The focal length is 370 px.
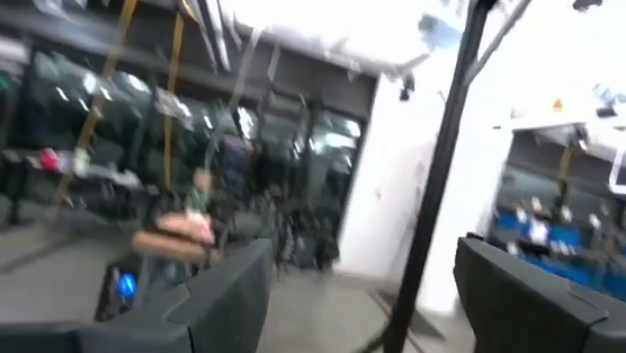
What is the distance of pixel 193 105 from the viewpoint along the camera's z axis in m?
4.890

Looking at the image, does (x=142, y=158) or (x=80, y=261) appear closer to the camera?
(x=80, y=261)

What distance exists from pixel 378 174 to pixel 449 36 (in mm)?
2483

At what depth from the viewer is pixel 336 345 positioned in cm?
313.9

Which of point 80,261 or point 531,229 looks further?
point 531,229

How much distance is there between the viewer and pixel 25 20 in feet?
14.954

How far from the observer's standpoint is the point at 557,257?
4840mm

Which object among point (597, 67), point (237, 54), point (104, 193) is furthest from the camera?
point (237, 54)

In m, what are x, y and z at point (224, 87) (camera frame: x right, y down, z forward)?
(-1.166, -1.177, 4.955)

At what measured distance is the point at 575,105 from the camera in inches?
101.90

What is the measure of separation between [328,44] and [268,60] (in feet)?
2.885

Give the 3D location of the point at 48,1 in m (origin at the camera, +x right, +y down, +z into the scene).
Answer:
(-3.151, -2.084, 4.583)

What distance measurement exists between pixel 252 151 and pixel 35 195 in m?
2.531

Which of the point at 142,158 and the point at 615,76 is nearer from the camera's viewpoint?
the point at 615,76

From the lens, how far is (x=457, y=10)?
289.2cm

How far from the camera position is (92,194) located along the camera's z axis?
14.515 feet

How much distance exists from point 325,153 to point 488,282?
527.4cm

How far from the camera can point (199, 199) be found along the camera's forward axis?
3.000m

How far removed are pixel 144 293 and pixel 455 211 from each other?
3.734 metres

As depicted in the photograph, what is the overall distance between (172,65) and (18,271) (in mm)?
2886

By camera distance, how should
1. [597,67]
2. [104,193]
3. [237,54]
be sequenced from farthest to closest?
[237,54] > [104,193] > [597,67]

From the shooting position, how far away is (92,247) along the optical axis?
4.002 meters

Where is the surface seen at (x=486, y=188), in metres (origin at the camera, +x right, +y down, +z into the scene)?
(2.205, 0.156, 4.497)
